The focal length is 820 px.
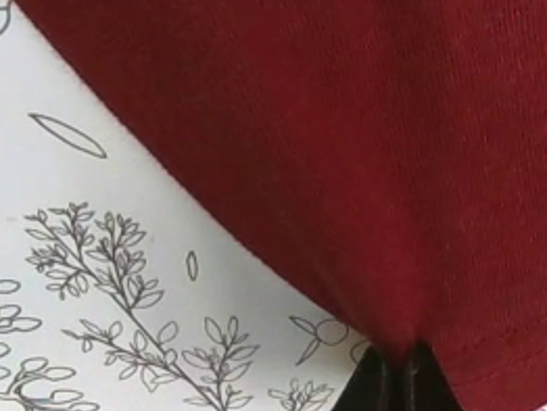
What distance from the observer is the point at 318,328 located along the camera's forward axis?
0.143 metres

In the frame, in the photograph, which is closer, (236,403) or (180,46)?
(180,46)

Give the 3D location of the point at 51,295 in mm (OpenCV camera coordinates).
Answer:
(-34, 14, 135)

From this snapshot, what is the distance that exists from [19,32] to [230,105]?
0.094 feet

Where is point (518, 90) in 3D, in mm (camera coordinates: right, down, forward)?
(37, -18, 122)

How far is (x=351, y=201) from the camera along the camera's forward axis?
132 millimetres

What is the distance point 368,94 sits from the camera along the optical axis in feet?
0.406

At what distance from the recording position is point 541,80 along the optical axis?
122 mm

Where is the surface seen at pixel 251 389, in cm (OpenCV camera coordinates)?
(-0.4, 3.4, 15.1)

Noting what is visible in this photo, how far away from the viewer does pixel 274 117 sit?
0.123m

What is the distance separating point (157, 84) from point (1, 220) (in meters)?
0.031

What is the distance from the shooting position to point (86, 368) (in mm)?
145

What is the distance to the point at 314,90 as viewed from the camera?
123mm

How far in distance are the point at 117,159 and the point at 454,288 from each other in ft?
0.201

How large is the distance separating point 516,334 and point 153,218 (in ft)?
0.229

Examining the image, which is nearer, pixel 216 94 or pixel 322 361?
pixel 216 94

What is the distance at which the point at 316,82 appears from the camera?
0.399 feet

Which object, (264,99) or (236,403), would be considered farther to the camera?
(236,403)

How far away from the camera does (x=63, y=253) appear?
0.130 m

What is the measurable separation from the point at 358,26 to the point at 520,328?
66mm

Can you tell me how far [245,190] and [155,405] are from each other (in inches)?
1.90
